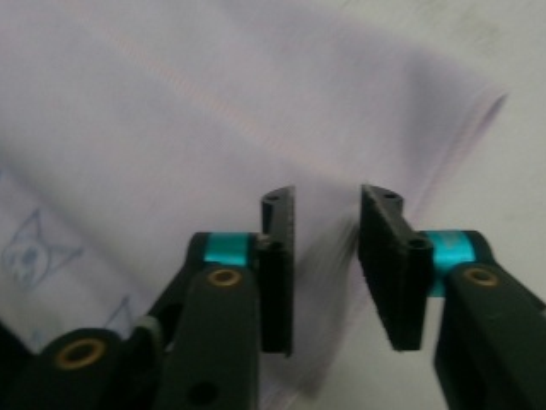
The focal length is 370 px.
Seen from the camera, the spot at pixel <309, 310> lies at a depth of 10.0 cm.
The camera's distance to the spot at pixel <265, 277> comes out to 7.4 cm.
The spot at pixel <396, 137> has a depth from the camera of 13.6 cm.
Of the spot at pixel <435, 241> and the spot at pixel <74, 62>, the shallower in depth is the spot at pixel <435, 241>.
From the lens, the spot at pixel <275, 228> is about 7.9 cm away.
